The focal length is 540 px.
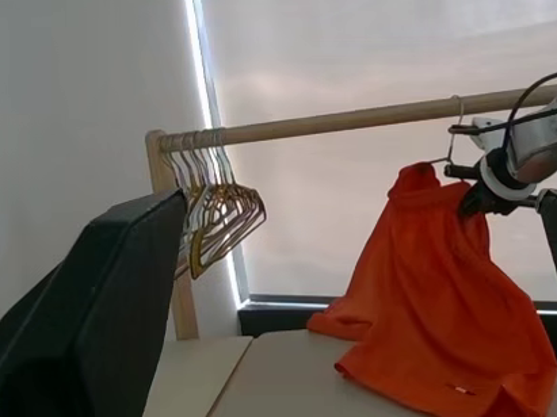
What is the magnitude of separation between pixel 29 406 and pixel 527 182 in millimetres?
577

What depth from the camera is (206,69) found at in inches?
64.69

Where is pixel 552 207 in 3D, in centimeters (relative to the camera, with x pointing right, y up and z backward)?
(5.3, 0.0, -10.1)

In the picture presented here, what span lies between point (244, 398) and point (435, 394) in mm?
224

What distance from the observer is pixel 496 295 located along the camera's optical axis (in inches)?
24.89

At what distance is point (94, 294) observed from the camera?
0.224 ft

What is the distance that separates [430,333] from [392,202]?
189 millimetres

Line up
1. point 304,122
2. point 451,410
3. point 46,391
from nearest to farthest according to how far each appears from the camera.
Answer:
point 46,391, point 451,410, point 304,122

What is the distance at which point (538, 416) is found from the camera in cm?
48.9

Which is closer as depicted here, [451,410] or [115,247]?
[115,247]

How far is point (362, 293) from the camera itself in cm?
77.4

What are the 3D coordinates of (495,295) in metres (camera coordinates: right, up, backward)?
(0.262, -0.105, -0.634)

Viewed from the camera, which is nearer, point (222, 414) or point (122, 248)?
point (122, 248)

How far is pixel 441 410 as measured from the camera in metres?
0.542

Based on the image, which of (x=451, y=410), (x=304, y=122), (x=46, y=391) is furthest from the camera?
(x=304, y=122)

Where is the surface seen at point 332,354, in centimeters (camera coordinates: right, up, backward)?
(7.3, -19.3, -71.7)

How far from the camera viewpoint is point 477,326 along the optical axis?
63.2cm

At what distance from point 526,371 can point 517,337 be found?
4.6 centimetres

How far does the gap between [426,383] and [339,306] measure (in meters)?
0.224

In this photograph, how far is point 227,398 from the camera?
660 mm

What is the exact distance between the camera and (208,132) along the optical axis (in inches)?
32.27

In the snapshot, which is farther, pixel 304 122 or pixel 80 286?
pixel 304 122

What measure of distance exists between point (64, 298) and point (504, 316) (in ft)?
2.086
